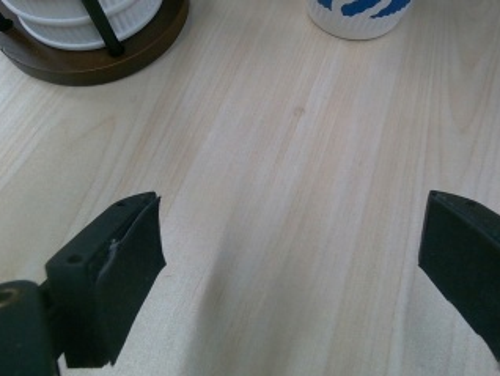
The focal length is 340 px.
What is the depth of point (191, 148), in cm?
16.5
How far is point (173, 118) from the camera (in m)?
0.171
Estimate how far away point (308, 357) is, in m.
0.131
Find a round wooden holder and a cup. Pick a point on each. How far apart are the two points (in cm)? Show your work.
Round wooden holder: at (57, 66), depth ≈ 17.0 cm
Cup: at (351, 19), depth ≈ 18.3 cm
Gap in the image plane ≈ 15.4 cm
Depth gap = 18.3 - 17.0 = 1.3 cm
Straight-line distance = sqrt(gap in the image plane^2 + depth gap^2) = sqrt(15.4^2 + 1.3^2) = 15.5 cm
